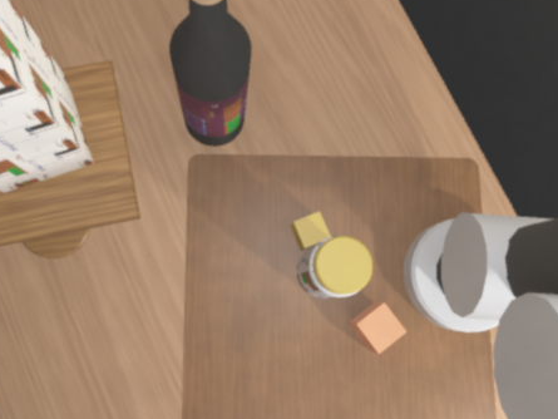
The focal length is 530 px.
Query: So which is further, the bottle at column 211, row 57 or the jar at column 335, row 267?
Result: The jar
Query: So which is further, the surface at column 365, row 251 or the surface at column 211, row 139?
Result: The surface at column 211, row 139
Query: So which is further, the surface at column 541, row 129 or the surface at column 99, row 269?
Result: The surface at column 541, row 129
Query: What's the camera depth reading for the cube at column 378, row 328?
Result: 60.5 centimeters
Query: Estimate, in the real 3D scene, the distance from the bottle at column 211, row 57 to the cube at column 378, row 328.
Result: 34.8 centimeters
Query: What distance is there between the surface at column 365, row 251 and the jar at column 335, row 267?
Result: 3.4 centimeters
